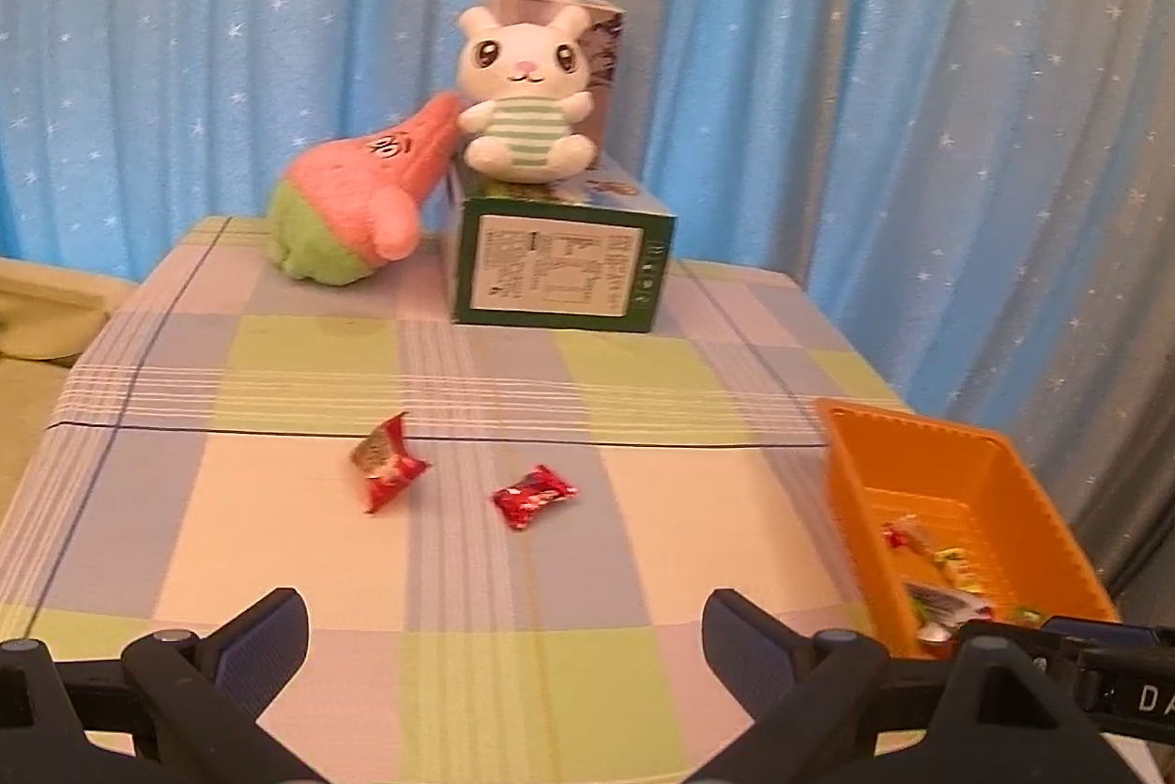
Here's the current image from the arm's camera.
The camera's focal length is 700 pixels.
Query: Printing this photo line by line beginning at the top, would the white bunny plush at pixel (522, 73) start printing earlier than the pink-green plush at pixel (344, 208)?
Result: yes
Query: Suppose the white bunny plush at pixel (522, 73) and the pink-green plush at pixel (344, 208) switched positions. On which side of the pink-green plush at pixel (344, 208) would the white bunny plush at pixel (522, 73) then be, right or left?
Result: left
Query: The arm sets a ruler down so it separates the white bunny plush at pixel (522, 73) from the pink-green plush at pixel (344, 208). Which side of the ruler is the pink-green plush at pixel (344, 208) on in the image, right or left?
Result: left
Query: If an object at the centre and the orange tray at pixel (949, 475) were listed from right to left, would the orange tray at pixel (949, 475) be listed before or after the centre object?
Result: before
